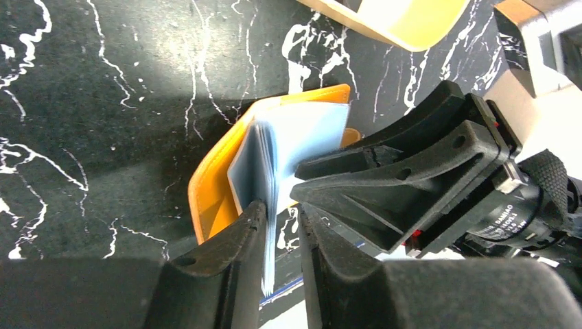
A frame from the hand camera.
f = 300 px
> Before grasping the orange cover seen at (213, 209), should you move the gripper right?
no
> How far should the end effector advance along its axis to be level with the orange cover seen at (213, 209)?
roughly 11 millimetres
